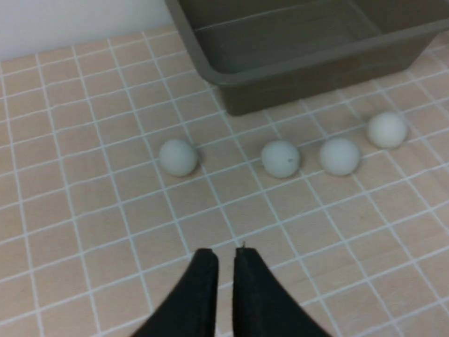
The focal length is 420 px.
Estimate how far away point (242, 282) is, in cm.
9.5
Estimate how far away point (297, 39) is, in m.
0.556
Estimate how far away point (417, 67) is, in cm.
52.6
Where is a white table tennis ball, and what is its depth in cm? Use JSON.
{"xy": [280, 155], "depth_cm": 41.6}
